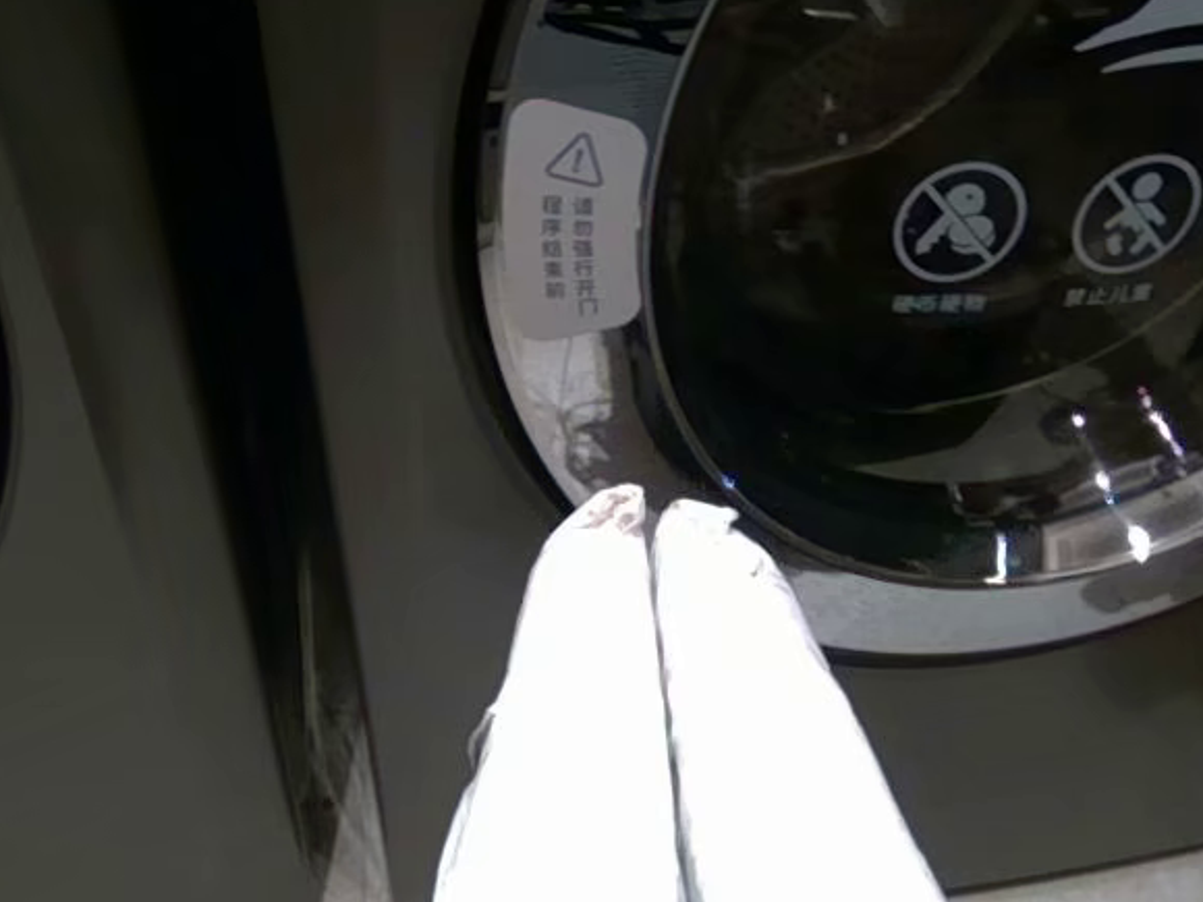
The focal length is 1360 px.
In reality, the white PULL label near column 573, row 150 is 53 mm wide.
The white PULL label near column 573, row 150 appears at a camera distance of 494 mm.
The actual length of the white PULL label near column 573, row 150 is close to 90 mm.
